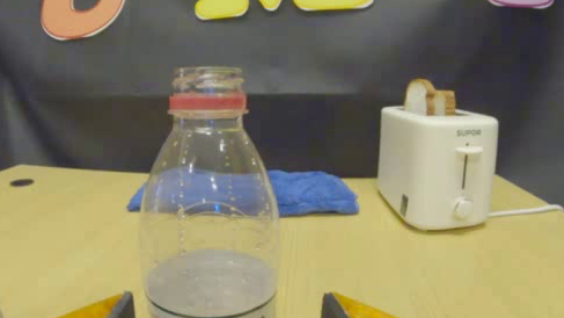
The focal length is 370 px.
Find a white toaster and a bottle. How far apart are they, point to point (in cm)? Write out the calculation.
White toaster: pixel (436, 153), depth ≈ 42.0 cm
Bottle: pixel (210, 211), depth ≈ 14.0 cm
Difference across the image ≈ 26.1 cm
Depth difference = 42.0 - 14.0 = 28.0 cm
Distance = sqrt(difference across the image^2 + depth difference^2) = sqrt(26.1^2 + 28.0^2) = 38.3 cm
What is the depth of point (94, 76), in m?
0.865
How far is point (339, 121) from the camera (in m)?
0.693
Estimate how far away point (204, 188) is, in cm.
14.3
